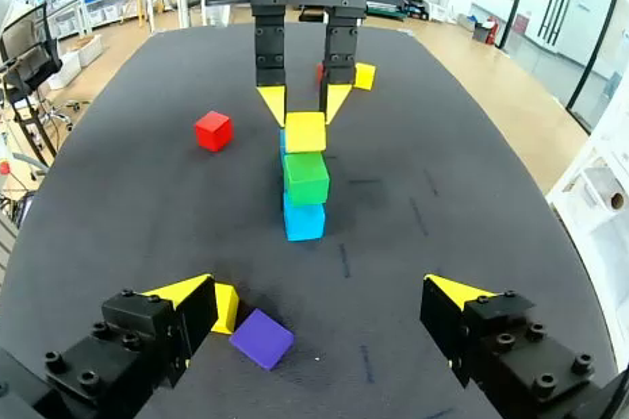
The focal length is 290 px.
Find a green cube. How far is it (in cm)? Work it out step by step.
Position in the image: (307, 179)
Edge pixels: (307, 153), (307, 204)
Apparent size = 204 − 153 = 51 px
Physical size ≈ 4.0 cm
Depth = focal length × physical size / apparent size = 290 × 4.0 / 51 = 22.7 cm
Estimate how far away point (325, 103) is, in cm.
21.5
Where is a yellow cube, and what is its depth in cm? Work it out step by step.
Position in the image: (303, 127)
Edge pixels: (305, 112), (305, 152)
Apparent size = 152 − 112 = 40 px
Physical size ≈ 3.1 cm
Depth = focal length × physical size / apparent size = 290 × 3.1 / 40 = 22.5 cm
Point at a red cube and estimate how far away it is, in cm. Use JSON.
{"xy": [214, 129], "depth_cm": 28.3}
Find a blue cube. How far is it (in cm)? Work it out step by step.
Position in the image: (303, 222)
Edge pixels: (284, 216), (325, 216)
Apparent size = 325 − 284 = 41 px
Physical size ≈ 3.2 cm
Depth = focal length × physical size / apparent size = 290 × 3.2 / 41 = 22.6 cm
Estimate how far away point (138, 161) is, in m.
0.279
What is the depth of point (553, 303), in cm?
20.9
